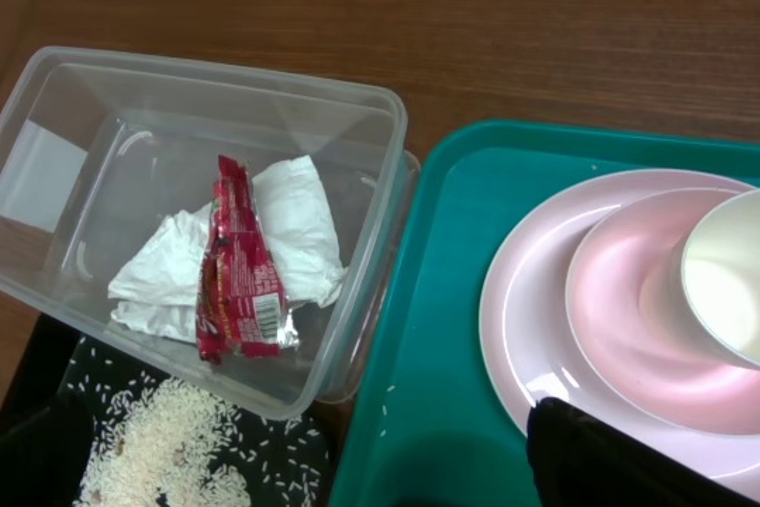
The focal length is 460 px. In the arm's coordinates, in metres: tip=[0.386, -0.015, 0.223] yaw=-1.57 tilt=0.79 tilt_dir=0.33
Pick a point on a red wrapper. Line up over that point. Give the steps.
Red wrapper: pixel (241, 309)
Going straight down, the gripper lands at: (417, 397)
Error right in the picture ≈ -0.104 m
Error up in the picture ≈ 0.055 m
Picture right, in the arm's axes = (cos(yaw), sin(yaw)) = (cos(-1.57), sin(-1.57)) = (0.001, -1.000)
Picture up, in the arm's axes = (-sin(yaw), cos(yaw)) = (1.000, 0.001)
Move = error right × picture right + error up × picture up = -0.104 × (0.001, -1.000) + 0.055 × (1.000, 0.001) = (0.055, 0.104) m
Goal = tip + move = (0.386, -0.015) + (0.055, 0.104) = (0.441, 0.089) m
Distance to move = √(0.055² + 0.104²) = 0.118 m
Already lined up (within 0.02 m)? 0.118 ≥ 0.02, so no
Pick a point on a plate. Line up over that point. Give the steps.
Plate: pixel (538, 368)
Going straight down, the gripper lands at: (417, 397)
Error right in the picture ≈ 0.074 m
Error up in the picture ≈ 0.017 m
Picture right, in the arm's axes = (cos(yaw), sin(yaw)) = (cos(-1.57), sin(-1.57)) = (0.001, -1.000)
Picture up, in the arm's axes = (-sin(yaw), cos(yaw)) = (1.000, 0.001)
Move = error right × picture right + error up × picture up = 0.074 × (0.001, -1.000) + 0.017 × (1.000, 0.001) = (0.017, -0.074) m
Goal = tip + move = (0.386, -0.015) + (0.017, -0.074) = (0.403, -0.089) m
Distance to move = √(0.017² + (-0.074)²) = 0.076 m
Already lined up (within 0.02 m)? 0.076 ≥ 0.02, so no
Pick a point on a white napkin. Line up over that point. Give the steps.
White napkin: pixel (156, 282)
Going straight down, the gripper lands at: (417, 397)
Error right in the picture ≈ -0.166 m
Error up in the picture ≈ 0.075 m
Picture right, in the arm's axes = (cos(yaw), sin(yaw)) = (cos(-1.57), sin(-1.57)) = (0.001, -1.000)
Picture up, in the arm's axes = (-sin(yaw), cos(yaw)) = (1.000, 0.001)
Move = error right × picture right + error up × picture up = -0.166 × (0.001, -1.000) + 0.075 × (1.000, 0.001) = (0.075, 0.166) m
Goal = tip + move = (0.386, -0.015) + (0.075, 0.166) = (0.461, 0.151) m
Distance to move = √(0.075² + 0.166²) = 0.182 m
Already lined up (within 0.02 m)? 0.182 ≥ 0.02, so no
